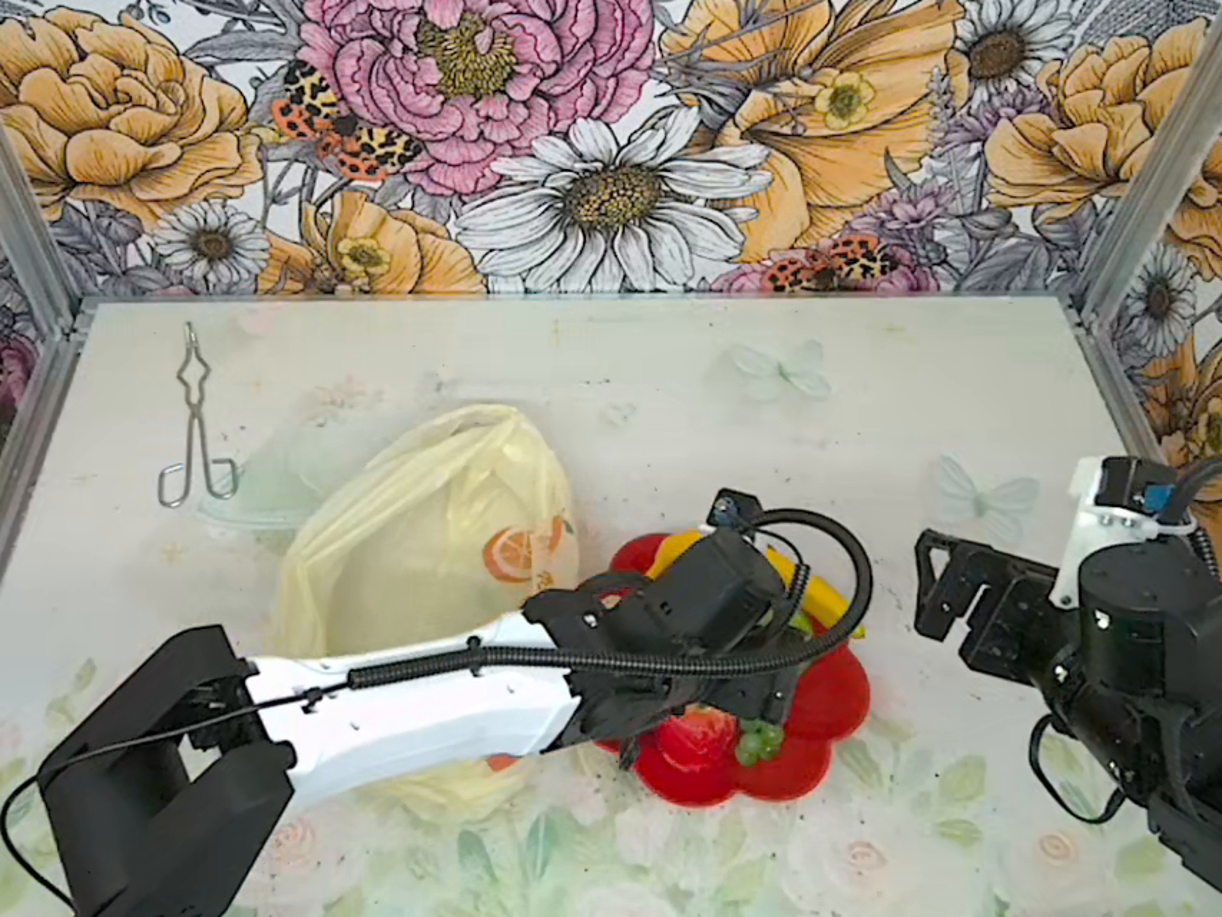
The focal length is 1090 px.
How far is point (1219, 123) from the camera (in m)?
1.061
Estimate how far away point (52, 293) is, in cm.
123.6
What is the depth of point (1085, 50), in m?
1.042
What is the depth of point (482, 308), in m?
1.268
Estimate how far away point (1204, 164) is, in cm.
109.3
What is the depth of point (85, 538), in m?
1.045
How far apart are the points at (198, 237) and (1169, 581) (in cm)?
101.2
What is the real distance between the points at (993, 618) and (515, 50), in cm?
68.0
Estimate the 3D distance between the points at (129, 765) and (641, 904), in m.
0.483
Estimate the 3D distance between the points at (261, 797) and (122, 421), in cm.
77.4
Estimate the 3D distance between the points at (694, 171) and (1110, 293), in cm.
51.5
